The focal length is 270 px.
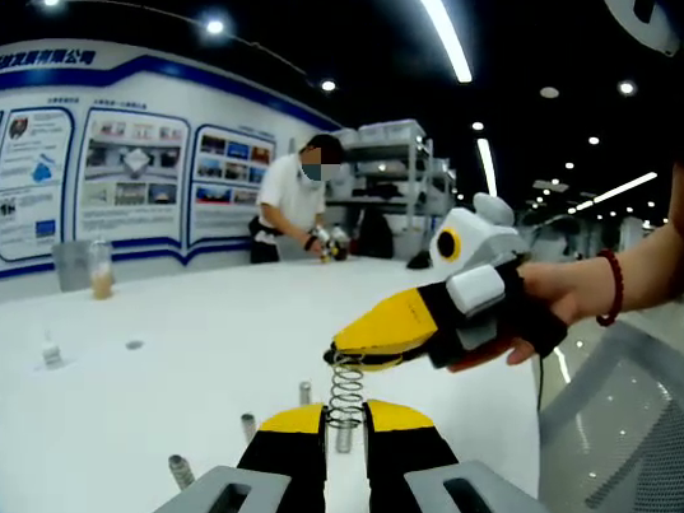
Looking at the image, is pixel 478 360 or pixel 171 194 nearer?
pixel 478 360

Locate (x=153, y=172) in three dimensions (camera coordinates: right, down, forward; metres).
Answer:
(-1.471, -0.694, 1.679)

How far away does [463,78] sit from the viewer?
6.605 feet

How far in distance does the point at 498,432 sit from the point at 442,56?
10.659 feet

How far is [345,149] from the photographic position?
264.1cm

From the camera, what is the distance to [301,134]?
118.69 inches

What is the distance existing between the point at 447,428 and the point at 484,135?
16.299 ft

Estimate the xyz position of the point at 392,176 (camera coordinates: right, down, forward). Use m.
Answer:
(0.756, -1.202, 3.863)

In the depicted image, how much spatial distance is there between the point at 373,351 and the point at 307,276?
993mm

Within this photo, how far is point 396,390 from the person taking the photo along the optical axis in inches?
12.97

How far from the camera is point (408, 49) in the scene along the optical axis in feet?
7.223

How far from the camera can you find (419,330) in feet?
0.397

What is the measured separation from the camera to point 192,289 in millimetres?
779

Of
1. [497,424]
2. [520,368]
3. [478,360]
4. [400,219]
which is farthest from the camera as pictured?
[400,219]

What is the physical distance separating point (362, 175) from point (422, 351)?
400.1cm

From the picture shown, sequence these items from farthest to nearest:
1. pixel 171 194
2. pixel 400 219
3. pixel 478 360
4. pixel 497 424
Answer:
pixel 400 219 → pixel 171 194 → pixel 497 424 → pixel 478 360

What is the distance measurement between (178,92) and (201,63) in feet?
1.323

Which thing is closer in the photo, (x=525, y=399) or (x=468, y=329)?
(x=468, y=329)

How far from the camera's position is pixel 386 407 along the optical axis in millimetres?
90

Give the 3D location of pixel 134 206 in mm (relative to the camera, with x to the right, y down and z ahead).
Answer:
(-1576, -414, 1596)

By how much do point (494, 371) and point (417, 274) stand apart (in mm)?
1001

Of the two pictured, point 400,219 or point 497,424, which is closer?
point 497,424

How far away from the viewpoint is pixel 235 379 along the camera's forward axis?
324 millimetres
